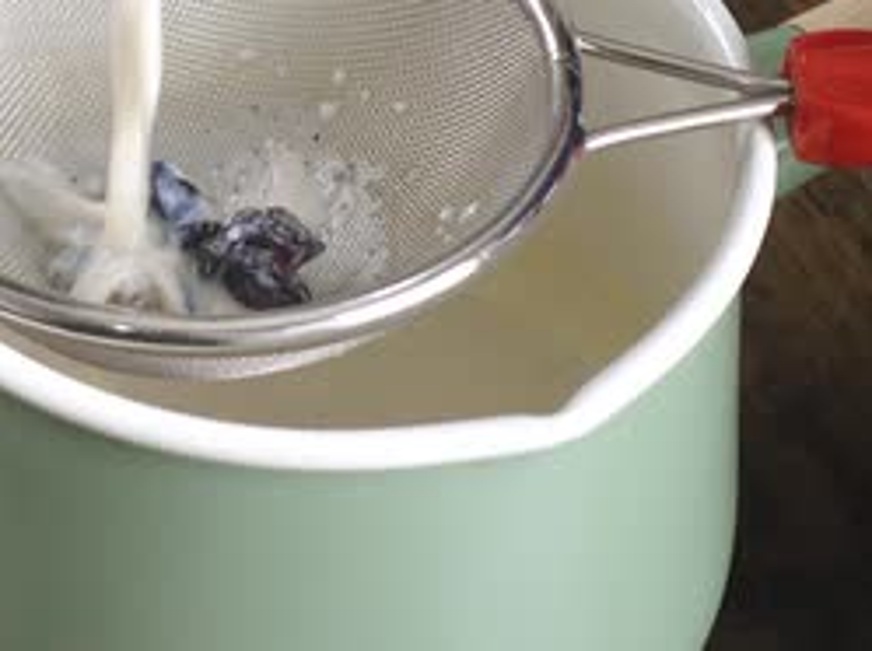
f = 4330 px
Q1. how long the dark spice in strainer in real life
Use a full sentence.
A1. In real life, the dark spice in strainer is about 3.3 centimeters long.

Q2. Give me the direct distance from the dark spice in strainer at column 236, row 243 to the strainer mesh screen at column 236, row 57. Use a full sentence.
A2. Between the dark spice in strainer at column 236, row 243 and the strainer mesh screen at column 236, row 57, the distance is 4.7 centimeters.

